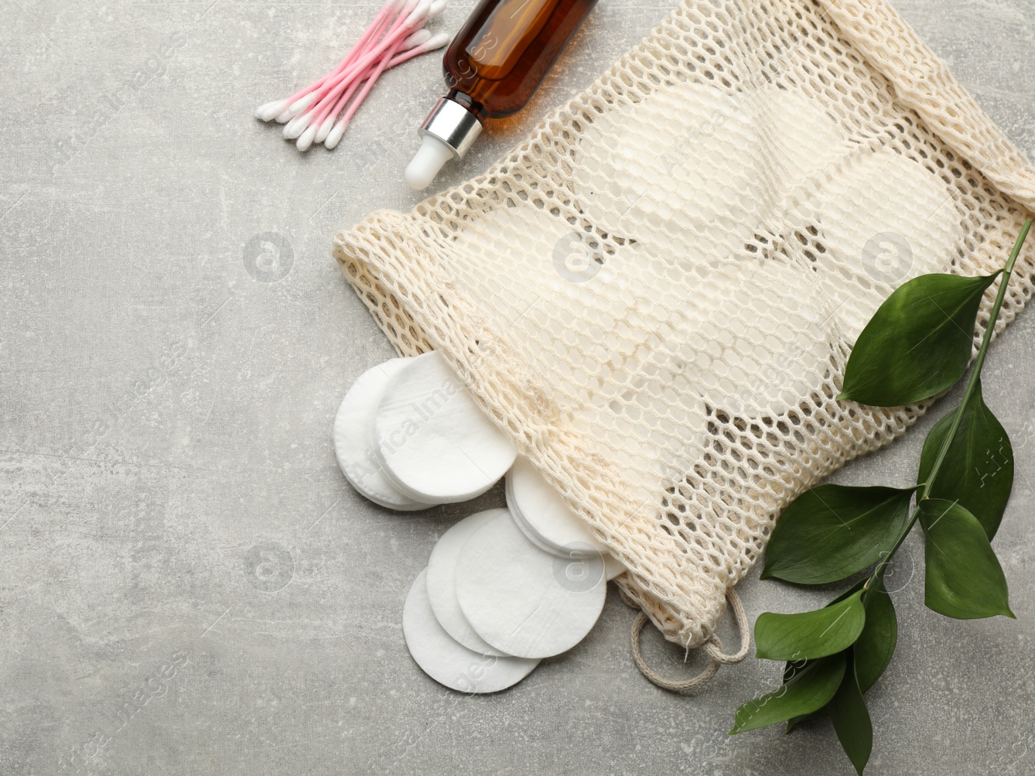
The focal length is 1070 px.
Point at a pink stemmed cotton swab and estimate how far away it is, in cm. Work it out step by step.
Location: (367, 80)
Opposite edges: (295, 145), (427, 29)
Size in pixels = sqrt((427 - 295)^2 + (145 - 29)^2) = 176 px
True size ≈ 7.0 cm
Distance = focal length * true size / size in pixels = 1070 * 7.0 / 176 = 42.6 cm
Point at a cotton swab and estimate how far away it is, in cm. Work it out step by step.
Location: (394, 62)
Opposite edges: (325, 141), (444, 0)
Size in pixels = sqrt((444 - 325)^2 + (141 - 0)^2) = 185 px
True size ≈ 7.4 cm
Distance = focal length * true size / size in pixels = 1070 * 7.4 / 185 = 42.8 cm
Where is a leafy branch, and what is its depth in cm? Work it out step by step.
Location: (883, 513)
Opposite edges: (789, 730), (1027, 220)
Size in pixels = sqrt((1027 - 789)^2 + (730 - 220)^2) = 563 px
True size ≈ 20.3 cm
Distance = focal length * true size / size in pixels = 1070 * 20.3 / 563 = 38.6 cm
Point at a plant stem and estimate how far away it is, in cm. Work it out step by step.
Location: (962, 404)
Opposite edges: (866, 589), (1033, 222)
Size in pixels = sqrt((1033 - 866)^2 + (589 - 222)^2) = 403 px
True size ≈ 15.2 cm
Distance = focal length * true size / size in pixels = 1070 * 15.2 / 403 = 40.4 cm
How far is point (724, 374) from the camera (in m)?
0.405
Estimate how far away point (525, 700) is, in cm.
40.9
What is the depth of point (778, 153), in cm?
42.2
